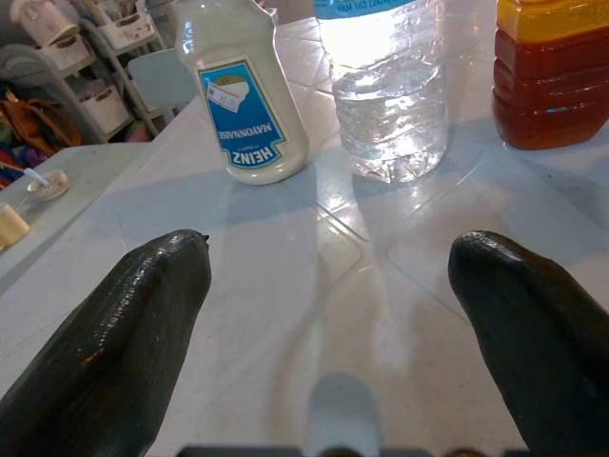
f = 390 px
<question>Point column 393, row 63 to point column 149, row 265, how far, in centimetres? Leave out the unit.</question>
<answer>15.9</answer>
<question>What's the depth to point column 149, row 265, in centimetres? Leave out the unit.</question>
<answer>7.5</answer>
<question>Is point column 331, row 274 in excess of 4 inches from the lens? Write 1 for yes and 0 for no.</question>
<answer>1</answer>
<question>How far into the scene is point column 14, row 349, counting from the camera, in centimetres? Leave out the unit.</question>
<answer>21.6</answer>
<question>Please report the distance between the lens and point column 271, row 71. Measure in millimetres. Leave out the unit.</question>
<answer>222</answer>
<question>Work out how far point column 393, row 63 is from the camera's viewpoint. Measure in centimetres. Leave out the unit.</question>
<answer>18.7</answer>
